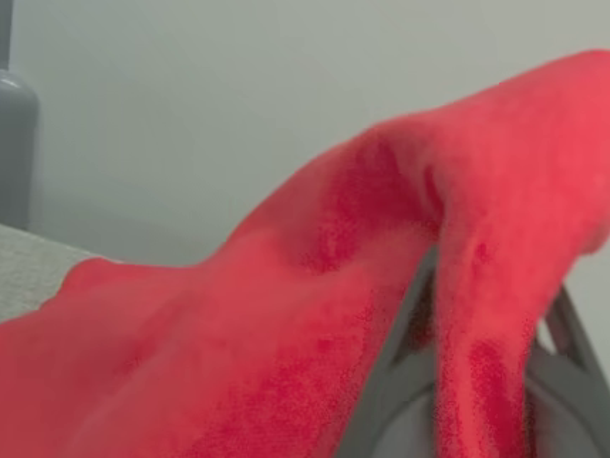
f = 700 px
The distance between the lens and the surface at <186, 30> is 0.505 m.
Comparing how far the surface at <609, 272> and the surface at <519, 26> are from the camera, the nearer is the surface at <519, 26>.
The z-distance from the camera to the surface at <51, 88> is 0.559 m.
